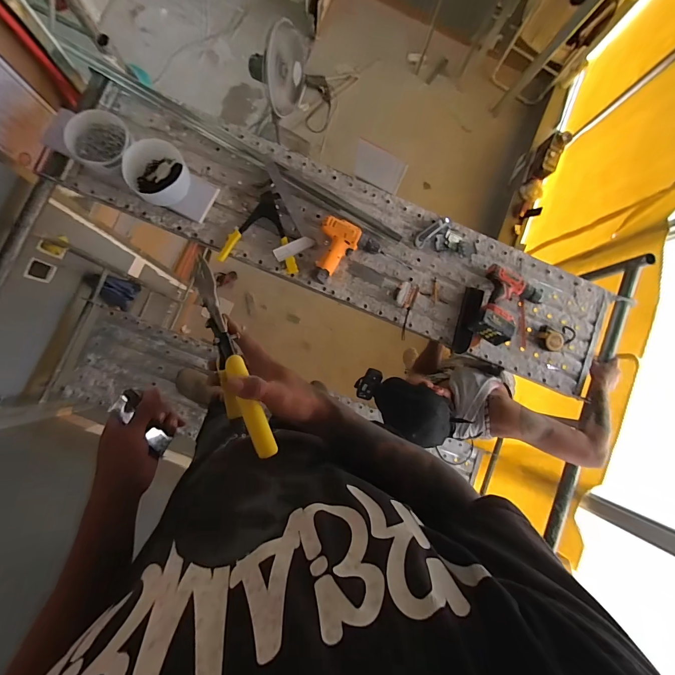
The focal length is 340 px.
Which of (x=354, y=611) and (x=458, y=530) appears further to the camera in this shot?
(x=458, y=530)

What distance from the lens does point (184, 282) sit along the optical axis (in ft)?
7.912

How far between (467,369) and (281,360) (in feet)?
6.319

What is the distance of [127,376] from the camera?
130.9cm

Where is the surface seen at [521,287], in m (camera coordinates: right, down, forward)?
(0.582, -0.158, 1.087)

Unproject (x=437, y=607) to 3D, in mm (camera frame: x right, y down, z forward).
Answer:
(62, 166, 211)

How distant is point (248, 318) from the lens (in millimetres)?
2782

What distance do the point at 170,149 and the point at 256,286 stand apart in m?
1.796

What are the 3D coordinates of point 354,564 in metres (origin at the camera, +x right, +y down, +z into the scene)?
(0.012, 0.162, 0.245)

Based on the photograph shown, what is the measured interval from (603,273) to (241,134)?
1492mm

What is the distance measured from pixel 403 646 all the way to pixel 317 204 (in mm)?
1074

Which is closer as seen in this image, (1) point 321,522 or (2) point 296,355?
(1) point 321,522

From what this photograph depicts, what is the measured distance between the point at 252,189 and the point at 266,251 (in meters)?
0.194

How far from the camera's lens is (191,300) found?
2.624 metres

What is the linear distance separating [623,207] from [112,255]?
2602 millimetres

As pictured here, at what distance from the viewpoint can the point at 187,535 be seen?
0.303 metres

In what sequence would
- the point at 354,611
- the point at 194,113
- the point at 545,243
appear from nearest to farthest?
the point at 354,611, the point at 194,113, the point at 545,243

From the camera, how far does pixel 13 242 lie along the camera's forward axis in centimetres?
97.8

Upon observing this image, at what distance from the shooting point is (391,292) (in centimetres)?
106.7

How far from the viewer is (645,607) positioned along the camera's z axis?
107.9 cm

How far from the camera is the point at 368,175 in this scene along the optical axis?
109.2 cm

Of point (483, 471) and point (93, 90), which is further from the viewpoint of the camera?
point (483, 471)

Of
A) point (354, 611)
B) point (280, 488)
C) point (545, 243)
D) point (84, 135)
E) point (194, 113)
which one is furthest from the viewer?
point (545, 243)
